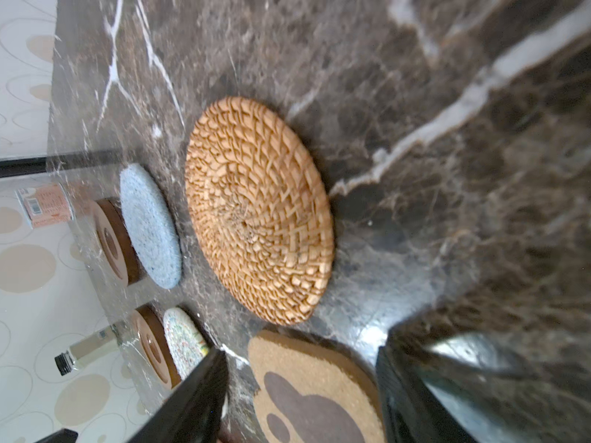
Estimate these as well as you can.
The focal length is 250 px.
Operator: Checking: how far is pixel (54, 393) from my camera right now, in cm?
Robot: Roughly 60.8 cm.
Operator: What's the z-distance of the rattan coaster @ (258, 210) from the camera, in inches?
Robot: Roughly 4.5 in.
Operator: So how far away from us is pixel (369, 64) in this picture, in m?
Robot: Roughly 0.072 m.
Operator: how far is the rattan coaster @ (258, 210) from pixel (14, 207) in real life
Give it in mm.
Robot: Roughly 808 mm.
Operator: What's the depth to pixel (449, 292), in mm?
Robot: Roughly 75 mm.
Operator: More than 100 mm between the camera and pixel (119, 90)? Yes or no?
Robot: Yes.
